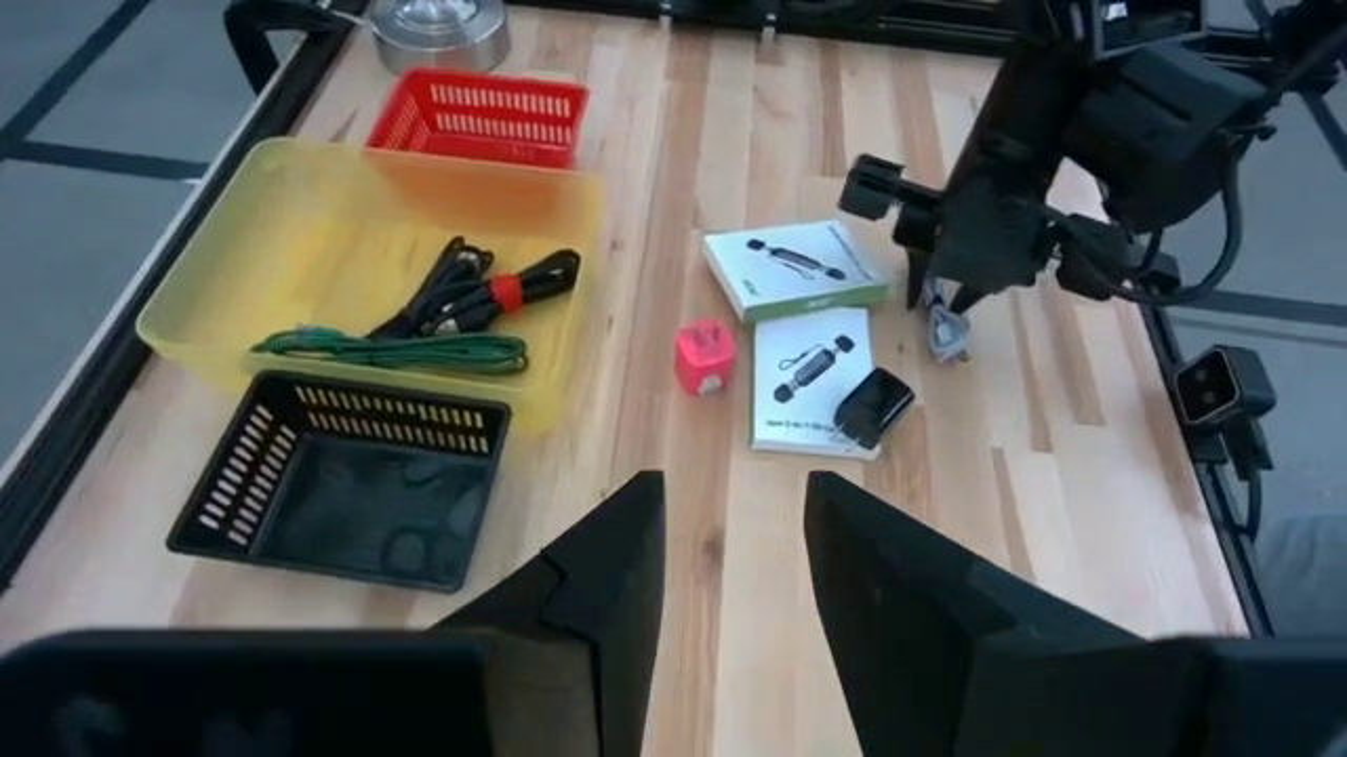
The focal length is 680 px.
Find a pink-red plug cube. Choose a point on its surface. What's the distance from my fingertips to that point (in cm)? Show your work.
Where the fingertips would meet: at (741, 504), depth ≈ 11.0 cm
Pink-red plug cube: at (704, 360), depth ≈ 44.2 cm
Forward = object depth - fingertip depth = 44.2 - 11.0 = 33.2 cm
Right of the fingertips ≈ 0.7 cm
Down from the fingertips ≈ -3.5 cm
Distance = √(forward² + right² + down²) = √(33.2² + 0.7² + (-3.5)²) = 33.4 cm
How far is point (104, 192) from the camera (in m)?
1.695
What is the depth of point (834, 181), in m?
0.599
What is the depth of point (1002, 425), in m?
0.476
